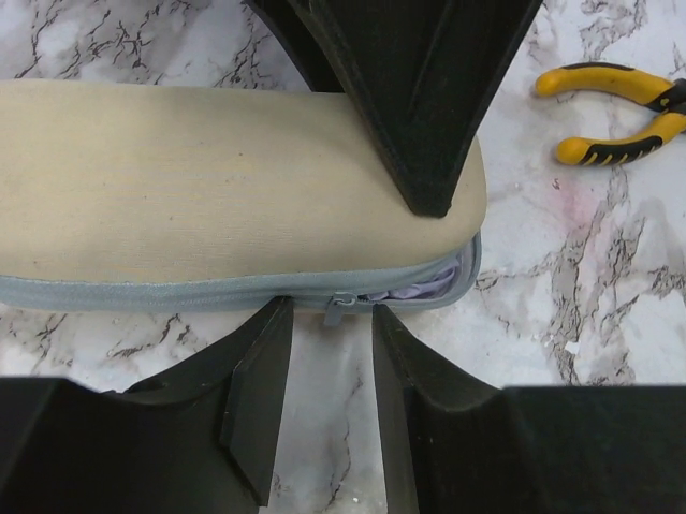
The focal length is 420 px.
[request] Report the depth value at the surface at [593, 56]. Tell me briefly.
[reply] 24.4 cm from the camera.
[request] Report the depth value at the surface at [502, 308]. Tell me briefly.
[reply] 19.1 cm from the camera.
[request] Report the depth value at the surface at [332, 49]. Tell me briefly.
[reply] 10.9 cm from the camera.
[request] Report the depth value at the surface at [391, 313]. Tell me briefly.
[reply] 12.8 cm from the camera.
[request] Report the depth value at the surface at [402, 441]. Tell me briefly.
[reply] 7.4 cm from the camera.
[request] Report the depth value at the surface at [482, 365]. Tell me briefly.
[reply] 18.3 cm from the camera.
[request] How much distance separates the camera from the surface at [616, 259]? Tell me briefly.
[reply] Roughly 20.9 cm from the viewpoint.
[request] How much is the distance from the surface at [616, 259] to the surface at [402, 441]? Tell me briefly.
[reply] Just about 18.9 cm.
